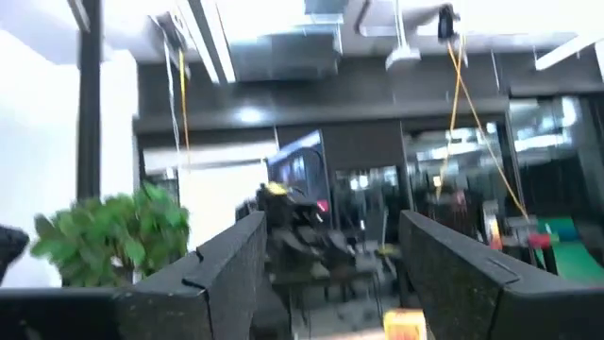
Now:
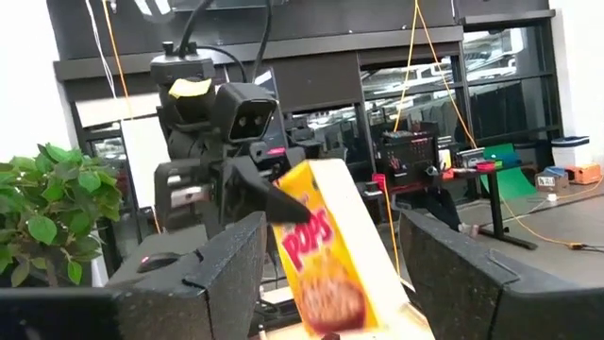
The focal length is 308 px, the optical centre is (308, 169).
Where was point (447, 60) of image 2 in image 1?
[493, 129]
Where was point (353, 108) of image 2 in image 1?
[395, 172]
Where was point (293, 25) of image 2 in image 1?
[340, 92]
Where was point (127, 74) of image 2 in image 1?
[191, 131]
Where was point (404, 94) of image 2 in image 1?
[448, 160]
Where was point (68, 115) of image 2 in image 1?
[136, 160]
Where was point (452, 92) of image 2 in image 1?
[499, 159]
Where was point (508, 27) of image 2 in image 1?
[559, 99]
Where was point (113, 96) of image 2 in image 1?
[176, 149]
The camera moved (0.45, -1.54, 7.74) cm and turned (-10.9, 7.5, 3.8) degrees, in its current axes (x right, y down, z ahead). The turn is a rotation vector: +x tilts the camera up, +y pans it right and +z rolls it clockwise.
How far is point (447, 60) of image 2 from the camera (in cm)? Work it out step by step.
Match in image 1: (493, 129)
Lens distortion: small
Without the rotation = (493, 129) rotated by (10.9, -7.5, -3.8) degrees = (444, 61)
Parallax in x = 444 − 447 = -3 px, too small to triangulate
Depth ≈ 399.3 cm
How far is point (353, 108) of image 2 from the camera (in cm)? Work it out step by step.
Match in image 1: (395, 172)
Lens distortion: small
Without the rotation = (395, 172) rotated by (10.9, -7.5, -3.8) degrees = (352, 109)
Parallax in x = 352 − 353 = -1 px, too small to triangulate
Depth ≈ 369.7 cm
